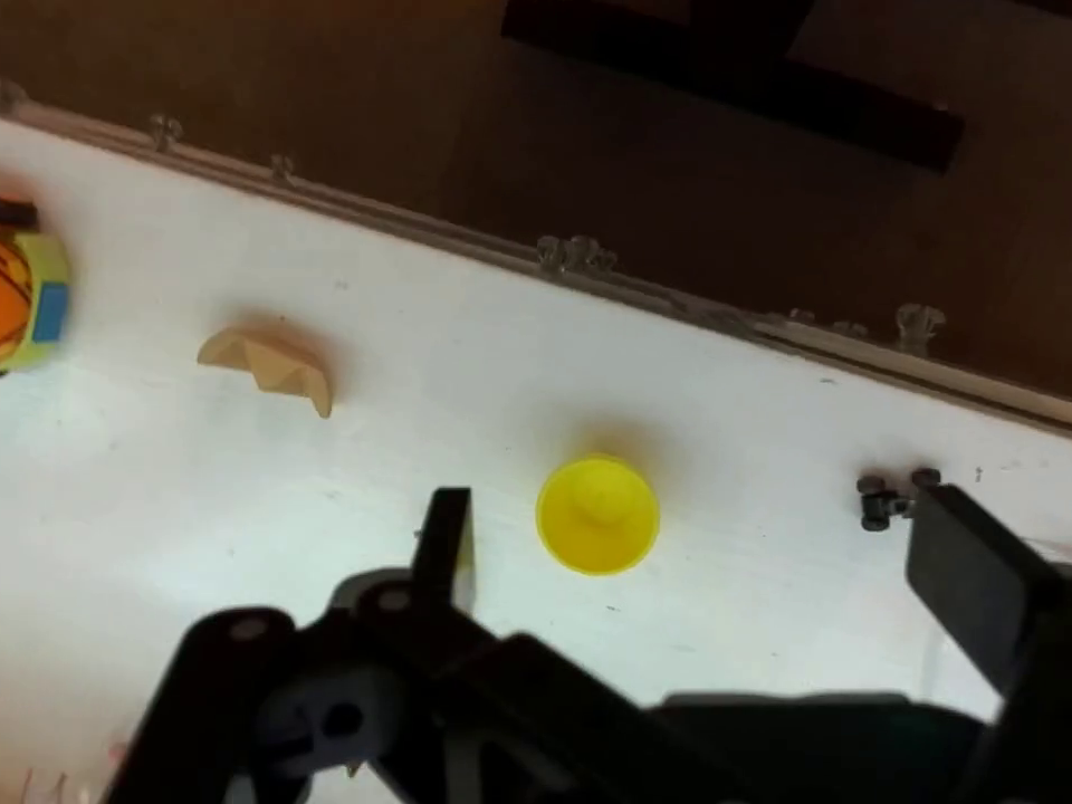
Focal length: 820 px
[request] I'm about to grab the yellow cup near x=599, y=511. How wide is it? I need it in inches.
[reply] 2 in
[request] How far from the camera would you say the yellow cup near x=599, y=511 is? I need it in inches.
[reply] 16 in
